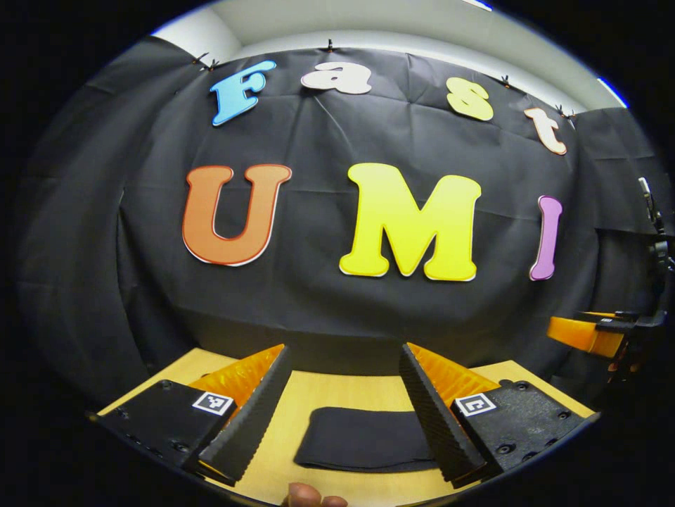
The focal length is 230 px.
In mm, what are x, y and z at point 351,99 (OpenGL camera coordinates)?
(20, 307, -308)

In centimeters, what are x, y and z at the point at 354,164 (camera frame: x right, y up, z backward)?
(2.4, 15.5, -31.9)

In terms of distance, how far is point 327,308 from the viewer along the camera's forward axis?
0.338 metres

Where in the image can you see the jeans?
[363, 448]

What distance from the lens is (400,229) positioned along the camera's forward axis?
32.7cm

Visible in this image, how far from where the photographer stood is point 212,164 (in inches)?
12.72

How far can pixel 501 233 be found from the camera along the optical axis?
1.085 ft

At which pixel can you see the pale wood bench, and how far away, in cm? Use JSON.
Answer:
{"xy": [340, 391], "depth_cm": 36.1}

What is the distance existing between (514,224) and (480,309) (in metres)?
0.197

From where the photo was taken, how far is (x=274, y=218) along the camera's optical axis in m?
0.327

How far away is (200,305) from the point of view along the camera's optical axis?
0.337m

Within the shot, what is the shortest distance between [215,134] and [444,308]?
0.546 meters

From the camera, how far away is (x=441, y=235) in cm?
32.9

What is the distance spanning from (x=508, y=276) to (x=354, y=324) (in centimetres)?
30.6

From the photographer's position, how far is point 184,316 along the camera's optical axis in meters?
0.341

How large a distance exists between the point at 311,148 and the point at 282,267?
0.716 ft
